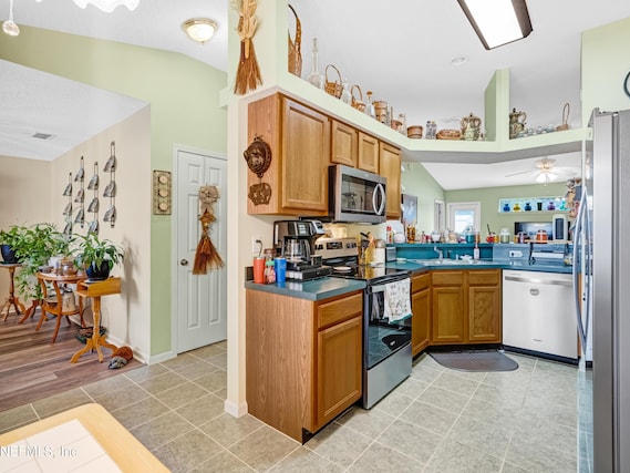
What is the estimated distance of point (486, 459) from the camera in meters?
1.86

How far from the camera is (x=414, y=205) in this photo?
23.9 ft

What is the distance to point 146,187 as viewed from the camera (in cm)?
318

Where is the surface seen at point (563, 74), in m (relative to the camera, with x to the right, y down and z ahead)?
(2.57, -1.67, 3.46)

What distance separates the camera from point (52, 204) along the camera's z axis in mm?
5633

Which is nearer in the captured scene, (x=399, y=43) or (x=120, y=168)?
(x=399, y=43)

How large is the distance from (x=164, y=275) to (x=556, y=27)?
408 centimetres

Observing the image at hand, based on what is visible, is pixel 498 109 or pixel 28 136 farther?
pixel 28 136

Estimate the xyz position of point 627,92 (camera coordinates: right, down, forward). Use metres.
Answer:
(2.58, -1.19, 2.77)

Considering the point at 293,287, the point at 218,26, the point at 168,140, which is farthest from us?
the point at 168,140

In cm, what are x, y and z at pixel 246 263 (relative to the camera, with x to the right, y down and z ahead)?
(-49, 19, 232)

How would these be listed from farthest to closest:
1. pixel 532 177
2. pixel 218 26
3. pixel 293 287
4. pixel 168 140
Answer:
pixel 532 177, pixel 168 140, pixel 218 26, pixel 293 287

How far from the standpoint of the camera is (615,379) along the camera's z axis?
4.52ft

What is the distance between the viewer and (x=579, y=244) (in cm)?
192

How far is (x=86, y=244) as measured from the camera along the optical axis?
10.5ft

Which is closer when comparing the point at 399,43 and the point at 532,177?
the point at 399,43

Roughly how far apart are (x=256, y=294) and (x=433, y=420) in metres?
1.46

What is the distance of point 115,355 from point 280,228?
7.08ft

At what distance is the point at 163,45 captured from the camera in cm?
312

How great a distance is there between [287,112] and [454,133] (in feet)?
7.65

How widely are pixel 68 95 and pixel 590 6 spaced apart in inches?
174

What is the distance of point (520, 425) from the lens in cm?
218

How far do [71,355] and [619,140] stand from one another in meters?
4.59
